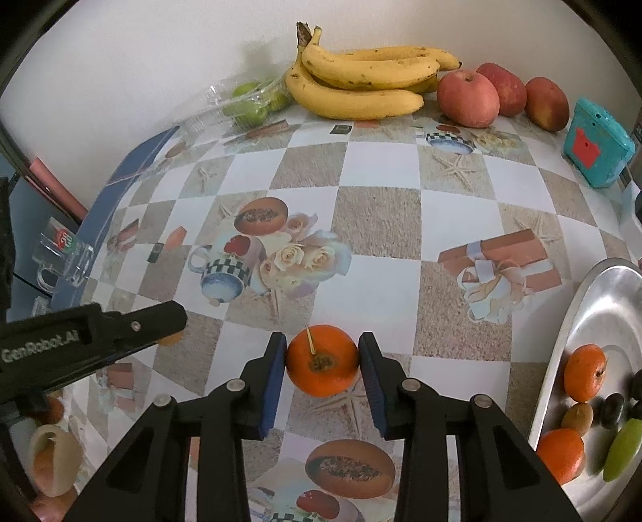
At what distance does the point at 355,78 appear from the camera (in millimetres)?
194

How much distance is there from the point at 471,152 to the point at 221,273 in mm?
249

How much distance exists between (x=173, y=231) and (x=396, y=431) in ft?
0.873

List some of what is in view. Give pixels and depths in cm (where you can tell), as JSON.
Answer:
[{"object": "teal box", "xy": [598, 145]}, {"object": "orange tangerine", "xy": [322, 360], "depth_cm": 10.3}, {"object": "steel tray", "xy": [594, 321]}]

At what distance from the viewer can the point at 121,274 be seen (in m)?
0.234

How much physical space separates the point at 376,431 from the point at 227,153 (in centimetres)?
31.5

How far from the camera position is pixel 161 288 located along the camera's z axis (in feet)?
0.664

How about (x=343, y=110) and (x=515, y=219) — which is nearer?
(x=515, y=219)

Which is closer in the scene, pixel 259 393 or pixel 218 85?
pixel 259 393

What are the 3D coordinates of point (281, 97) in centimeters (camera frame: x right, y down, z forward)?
(-5.1, -23.8, 26.2)

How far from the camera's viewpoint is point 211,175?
0.820 feet

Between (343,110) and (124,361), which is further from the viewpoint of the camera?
(343,110)

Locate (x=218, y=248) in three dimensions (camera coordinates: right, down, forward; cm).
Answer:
(-8.9, -2.4, 20.1)

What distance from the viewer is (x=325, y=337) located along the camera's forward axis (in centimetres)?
10.9

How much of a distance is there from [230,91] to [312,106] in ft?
0.682

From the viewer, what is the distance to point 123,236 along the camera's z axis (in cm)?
26.4

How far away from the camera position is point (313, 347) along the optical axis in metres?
0.105

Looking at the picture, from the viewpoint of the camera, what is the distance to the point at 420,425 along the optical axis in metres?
0.055
